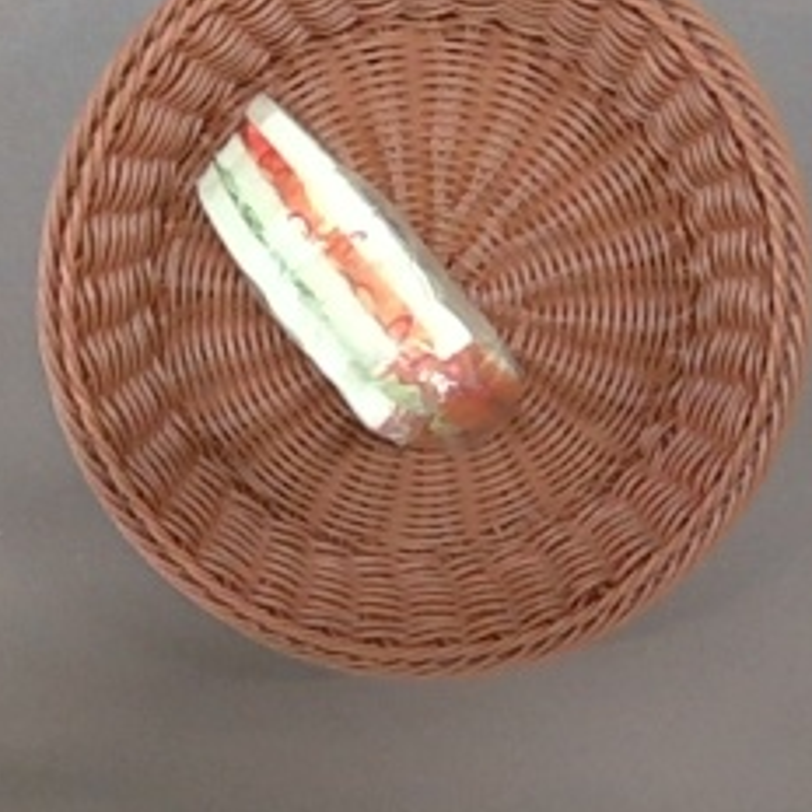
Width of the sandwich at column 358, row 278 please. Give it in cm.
5.1 cm.
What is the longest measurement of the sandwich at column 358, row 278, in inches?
5.8 in.
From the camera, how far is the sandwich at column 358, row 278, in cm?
46.0 cm.
